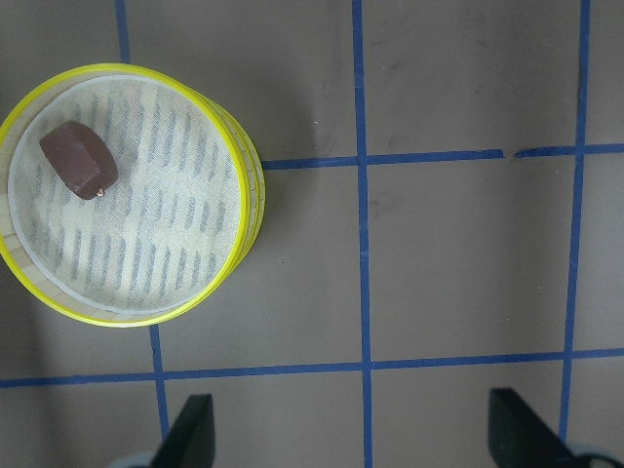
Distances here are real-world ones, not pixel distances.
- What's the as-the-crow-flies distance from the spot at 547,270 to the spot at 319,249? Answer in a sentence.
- It's about 10 in.
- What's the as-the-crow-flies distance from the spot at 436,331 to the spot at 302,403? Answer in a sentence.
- It's about 7 in.
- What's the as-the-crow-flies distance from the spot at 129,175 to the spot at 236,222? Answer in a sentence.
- It's about 4 in.
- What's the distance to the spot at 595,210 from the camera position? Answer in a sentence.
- Its depth is about 20 in.
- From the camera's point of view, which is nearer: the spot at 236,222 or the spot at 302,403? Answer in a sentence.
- The nearer one is the spot at 236,222.
